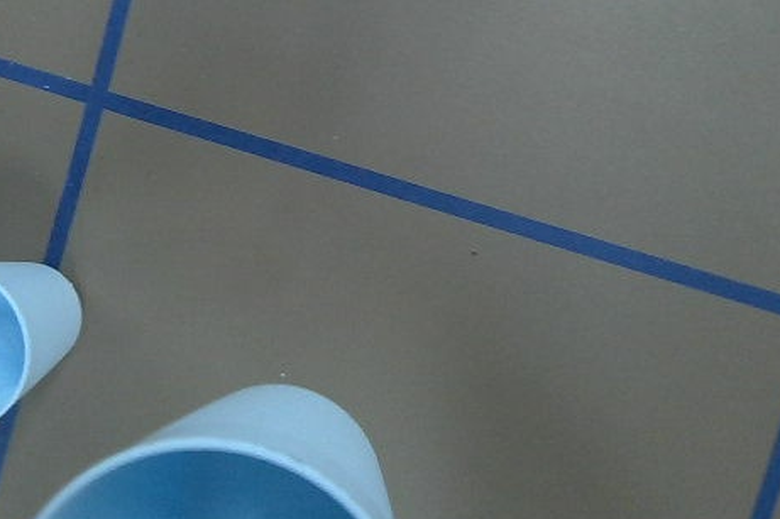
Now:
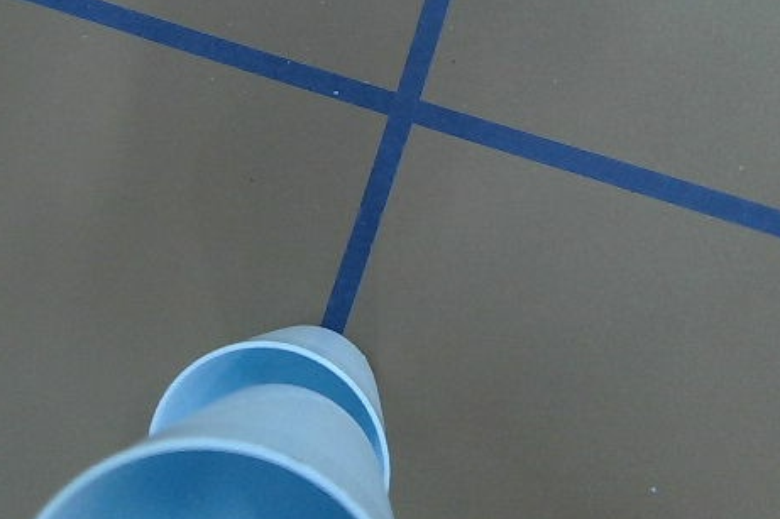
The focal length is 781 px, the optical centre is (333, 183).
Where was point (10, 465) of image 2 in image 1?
out of view
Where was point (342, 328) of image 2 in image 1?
[58, 264]
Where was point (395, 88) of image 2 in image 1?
[90, 82]
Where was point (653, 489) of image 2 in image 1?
[283, 374]
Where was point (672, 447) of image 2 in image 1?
[295, 342]
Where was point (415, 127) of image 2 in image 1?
[106, 112]
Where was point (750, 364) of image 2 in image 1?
[347, 280]
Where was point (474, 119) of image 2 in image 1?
[148, 104]
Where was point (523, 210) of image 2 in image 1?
[185, 172]
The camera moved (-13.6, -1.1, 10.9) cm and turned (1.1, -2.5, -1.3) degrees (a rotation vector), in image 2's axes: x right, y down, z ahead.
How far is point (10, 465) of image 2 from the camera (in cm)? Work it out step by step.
Same point in image 1: out of view, so can't triangulate
Depth by eye ≈ 34.2 cm
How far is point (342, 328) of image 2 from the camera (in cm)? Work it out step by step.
Same point in image 1: (58, 264)
Lens distortion: small
Without the rotation = (58, 264) rotated by (-1.1, 2.5, 1.3) degrees = (93, 272)
Parallax in x = 93 − 342 = -249 px
Pixels from centre = 93 − 333 = -240 px
Depth = (focal length × move right − pixels from centre × move ahead) / parallax = (781 × (-13.6) − (-240) × 10.9) / (-249) = (-10621.6 − (-2616)) / (-249) = -8005.6 / (-249) = 32.2 cm
